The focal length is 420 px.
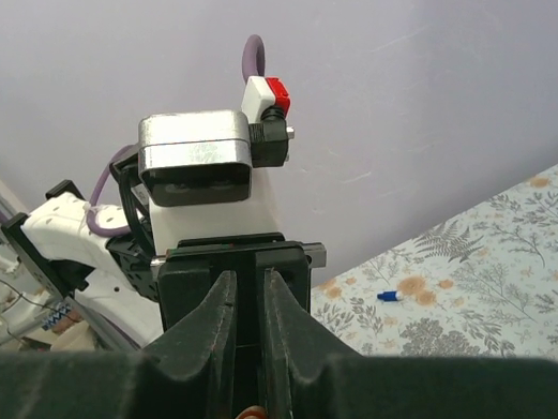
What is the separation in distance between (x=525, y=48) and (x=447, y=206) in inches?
11.49

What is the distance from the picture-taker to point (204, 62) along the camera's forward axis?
669mm

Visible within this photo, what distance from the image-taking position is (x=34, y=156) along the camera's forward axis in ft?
2.25

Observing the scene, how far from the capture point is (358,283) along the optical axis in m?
0.76

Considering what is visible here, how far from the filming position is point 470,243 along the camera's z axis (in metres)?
0.71

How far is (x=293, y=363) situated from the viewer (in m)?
0.07

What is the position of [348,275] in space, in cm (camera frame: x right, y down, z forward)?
(13.0, 12.5, 79.4)

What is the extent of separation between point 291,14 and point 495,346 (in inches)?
21.67

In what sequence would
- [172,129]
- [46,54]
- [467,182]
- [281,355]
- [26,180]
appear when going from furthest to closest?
[467,182] → [26,180] → [46,54] → [172,129] → [281,355]

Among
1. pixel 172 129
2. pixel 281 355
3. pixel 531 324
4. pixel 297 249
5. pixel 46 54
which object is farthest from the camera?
pixel 46 54

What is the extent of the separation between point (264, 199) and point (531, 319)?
1.635 ft

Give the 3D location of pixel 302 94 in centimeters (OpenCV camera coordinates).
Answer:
(3.8, -18.9, 70.8)

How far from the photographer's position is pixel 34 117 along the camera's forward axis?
663 millimetres

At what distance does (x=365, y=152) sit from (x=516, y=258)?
11.50 inches

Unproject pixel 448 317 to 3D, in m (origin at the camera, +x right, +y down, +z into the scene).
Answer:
(0.240, 0.154, 0.603)

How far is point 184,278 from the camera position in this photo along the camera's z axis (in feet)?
0.55

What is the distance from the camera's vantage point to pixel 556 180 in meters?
0.74

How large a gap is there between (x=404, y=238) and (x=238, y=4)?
1.693 ft

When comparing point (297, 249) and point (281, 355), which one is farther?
point (297, 249)

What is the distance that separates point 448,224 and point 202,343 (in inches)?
30.27

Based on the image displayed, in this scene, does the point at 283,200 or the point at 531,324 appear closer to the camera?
the point at 531,324

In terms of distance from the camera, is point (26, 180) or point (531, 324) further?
point (26, 180)

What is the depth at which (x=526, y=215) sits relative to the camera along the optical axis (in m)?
0.70
